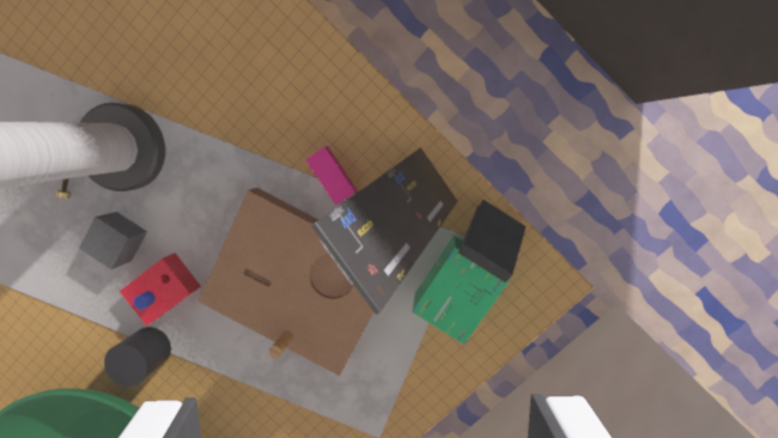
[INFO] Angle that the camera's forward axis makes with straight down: 10 degrees
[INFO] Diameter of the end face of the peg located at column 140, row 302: 15 millimeters
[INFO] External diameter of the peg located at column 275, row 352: 13 millimeters
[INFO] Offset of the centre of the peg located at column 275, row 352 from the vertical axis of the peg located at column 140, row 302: 153 millimeters
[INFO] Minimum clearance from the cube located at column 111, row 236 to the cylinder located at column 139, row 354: 76 millimeters
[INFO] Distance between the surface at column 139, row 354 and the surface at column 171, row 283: 80 millimeters
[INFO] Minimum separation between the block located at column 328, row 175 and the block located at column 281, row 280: 25 millimeters
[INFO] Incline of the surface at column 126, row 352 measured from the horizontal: 1 degree
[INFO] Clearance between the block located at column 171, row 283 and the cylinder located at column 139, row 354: 14 millimeters
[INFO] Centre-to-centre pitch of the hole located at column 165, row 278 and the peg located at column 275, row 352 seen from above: 141 millimeters
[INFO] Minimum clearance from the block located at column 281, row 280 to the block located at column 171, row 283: 11 millimeters
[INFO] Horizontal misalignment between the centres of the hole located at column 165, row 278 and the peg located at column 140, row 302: 29 millimeters
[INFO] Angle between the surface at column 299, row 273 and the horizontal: 0 degrees
